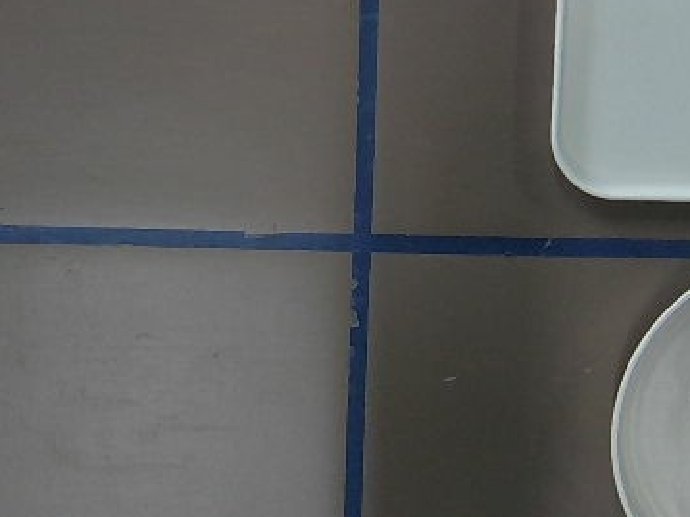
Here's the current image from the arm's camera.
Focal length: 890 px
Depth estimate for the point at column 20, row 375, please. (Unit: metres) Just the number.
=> 0.487
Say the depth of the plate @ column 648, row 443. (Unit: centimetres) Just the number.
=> 49.3
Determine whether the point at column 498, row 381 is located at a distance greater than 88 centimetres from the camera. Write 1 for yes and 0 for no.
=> 0
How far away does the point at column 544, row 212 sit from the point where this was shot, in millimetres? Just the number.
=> 487
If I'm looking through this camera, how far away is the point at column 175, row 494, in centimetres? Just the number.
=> 49.6
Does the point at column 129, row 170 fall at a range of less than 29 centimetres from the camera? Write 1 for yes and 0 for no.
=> 0
